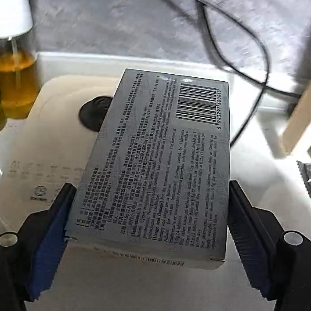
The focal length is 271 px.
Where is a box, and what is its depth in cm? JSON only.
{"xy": [154, 166], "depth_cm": 11.3}
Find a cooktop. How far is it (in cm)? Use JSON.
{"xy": [43, 153], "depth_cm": 23.6}
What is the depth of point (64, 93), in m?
0.31
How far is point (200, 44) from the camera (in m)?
0.35
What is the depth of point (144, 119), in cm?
13.0
